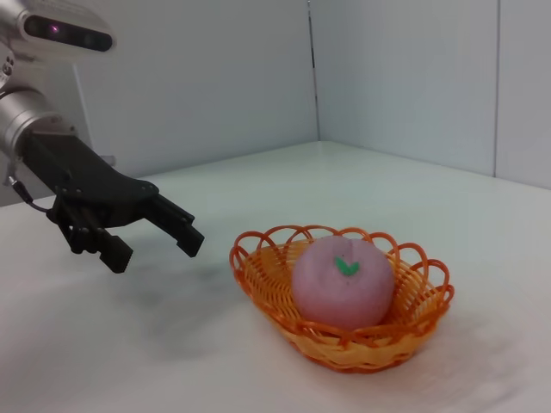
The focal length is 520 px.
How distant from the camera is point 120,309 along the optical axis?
0.41 m

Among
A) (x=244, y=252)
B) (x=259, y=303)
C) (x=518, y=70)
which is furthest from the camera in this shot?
(x=518, y=70)

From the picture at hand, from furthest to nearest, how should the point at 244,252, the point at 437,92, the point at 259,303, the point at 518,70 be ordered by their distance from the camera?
the point at 437,92
the point at 518,70
the point at 244,252
the point at 259,303

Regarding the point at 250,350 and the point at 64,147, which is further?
the point at 64,147

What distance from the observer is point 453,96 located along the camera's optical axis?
2.163 ft

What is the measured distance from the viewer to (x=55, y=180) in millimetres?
384

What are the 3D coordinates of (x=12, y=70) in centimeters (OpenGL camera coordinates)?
(-22.0, 11.3, -43.0)

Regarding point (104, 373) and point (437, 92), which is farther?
point (437, 92)

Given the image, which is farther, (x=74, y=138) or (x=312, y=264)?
(x=74, y=138)

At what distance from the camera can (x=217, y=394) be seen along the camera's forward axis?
294 mm

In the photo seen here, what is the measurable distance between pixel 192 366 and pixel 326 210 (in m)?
0.29

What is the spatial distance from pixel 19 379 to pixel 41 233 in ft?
1.02

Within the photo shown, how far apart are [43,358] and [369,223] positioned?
31.6cm

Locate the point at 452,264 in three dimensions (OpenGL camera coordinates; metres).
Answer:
(0.137, -0.046, -0.419)

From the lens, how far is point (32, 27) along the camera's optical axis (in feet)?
1.30

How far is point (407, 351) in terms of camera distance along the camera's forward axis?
0.931 ft

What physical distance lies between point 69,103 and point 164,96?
140 mm

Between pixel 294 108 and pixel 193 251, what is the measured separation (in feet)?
1.92

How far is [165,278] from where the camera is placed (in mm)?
453

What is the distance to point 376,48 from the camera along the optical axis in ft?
2.54

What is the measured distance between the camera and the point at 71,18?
42.1cm

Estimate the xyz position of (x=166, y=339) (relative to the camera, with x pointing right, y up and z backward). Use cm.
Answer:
(-7.8, -9.0, -35.6)

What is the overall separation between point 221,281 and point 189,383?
0.435ft
